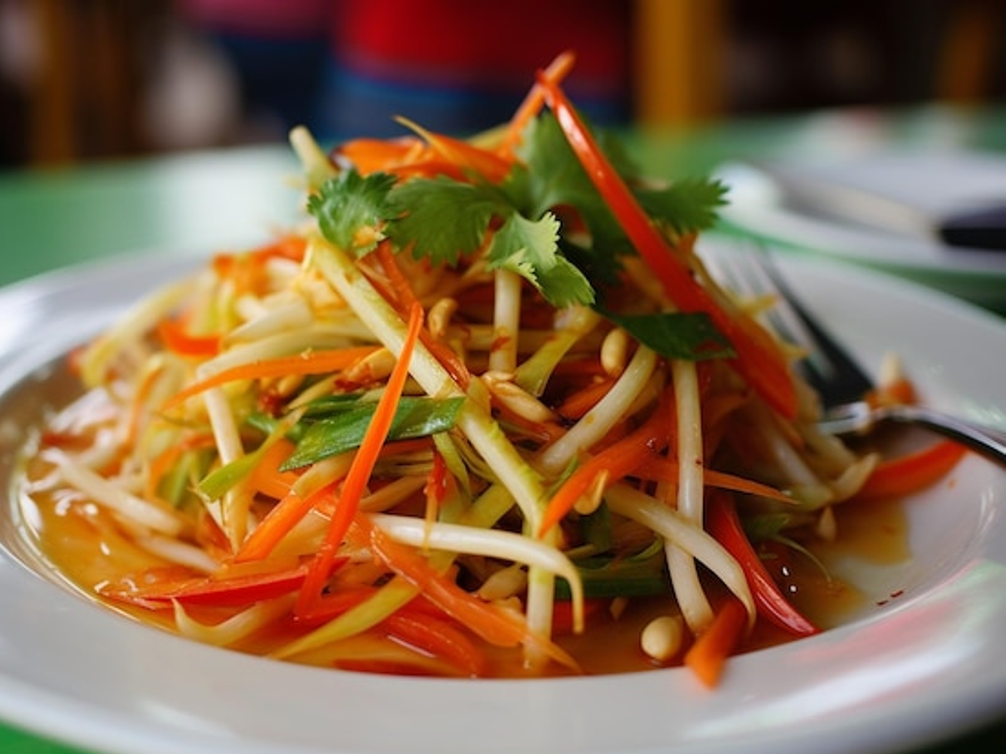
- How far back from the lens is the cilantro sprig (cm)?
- Around 36.4 centimeters
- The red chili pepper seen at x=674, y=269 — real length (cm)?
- Around 8.3 centimeters
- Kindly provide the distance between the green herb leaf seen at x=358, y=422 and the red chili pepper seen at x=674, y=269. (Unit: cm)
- Around 7.2 centimeters
